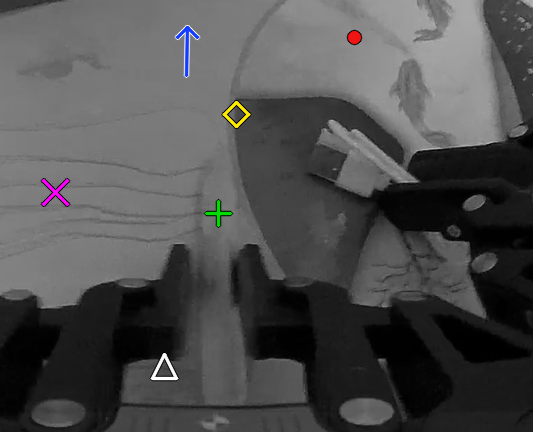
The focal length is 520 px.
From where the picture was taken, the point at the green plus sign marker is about 177 mm away.
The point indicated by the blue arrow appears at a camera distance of 219 mm.
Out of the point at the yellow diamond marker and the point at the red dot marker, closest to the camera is the point at the yellow diamond marker.
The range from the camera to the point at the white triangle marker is 158 mm.
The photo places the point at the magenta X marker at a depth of 176 mm.
